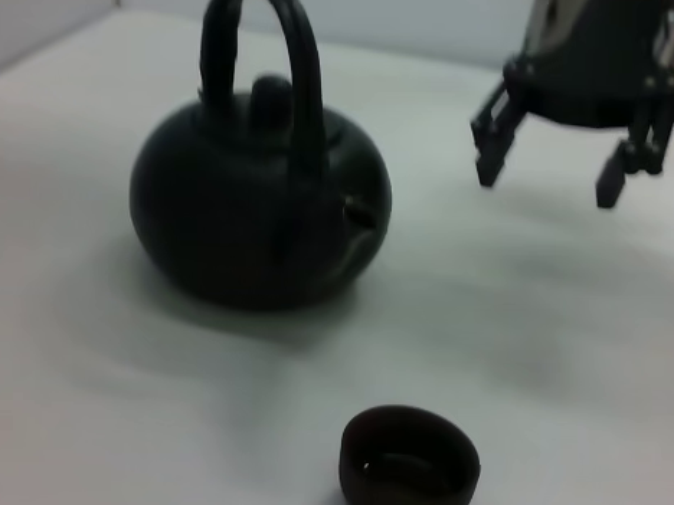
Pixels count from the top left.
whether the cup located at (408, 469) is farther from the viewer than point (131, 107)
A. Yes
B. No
B
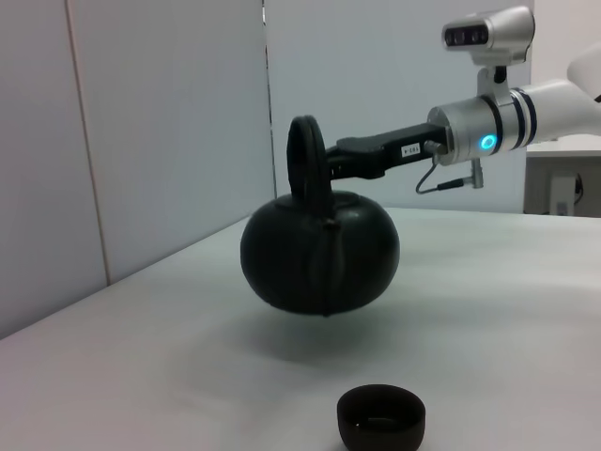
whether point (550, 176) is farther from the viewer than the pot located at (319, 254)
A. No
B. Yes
B
